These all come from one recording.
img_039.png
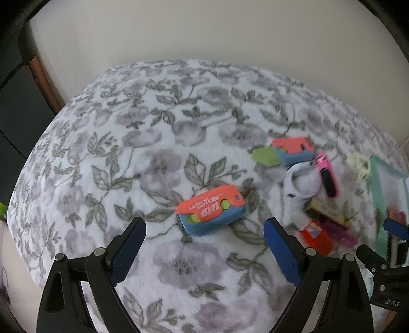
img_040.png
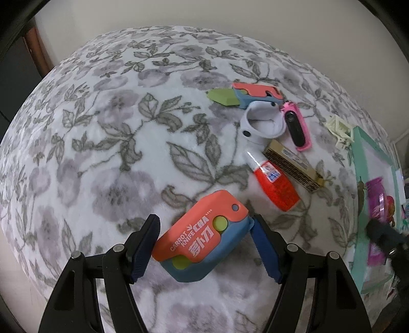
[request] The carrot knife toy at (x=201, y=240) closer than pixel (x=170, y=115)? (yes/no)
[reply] yes
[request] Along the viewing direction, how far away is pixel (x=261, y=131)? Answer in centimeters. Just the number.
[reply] 18.1
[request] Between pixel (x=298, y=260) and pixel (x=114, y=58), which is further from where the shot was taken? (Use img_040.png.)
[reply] pixel (x=114, y=58)
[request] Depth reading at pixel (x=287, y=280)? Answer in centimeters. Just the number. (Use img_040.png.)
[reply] 5.1
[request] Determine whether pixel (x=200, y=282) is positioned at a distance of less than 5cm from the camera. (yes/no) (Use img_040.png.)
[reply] no
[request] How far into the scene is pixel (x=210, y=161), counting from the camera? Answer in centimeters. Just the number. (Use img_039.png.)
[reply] 21.2
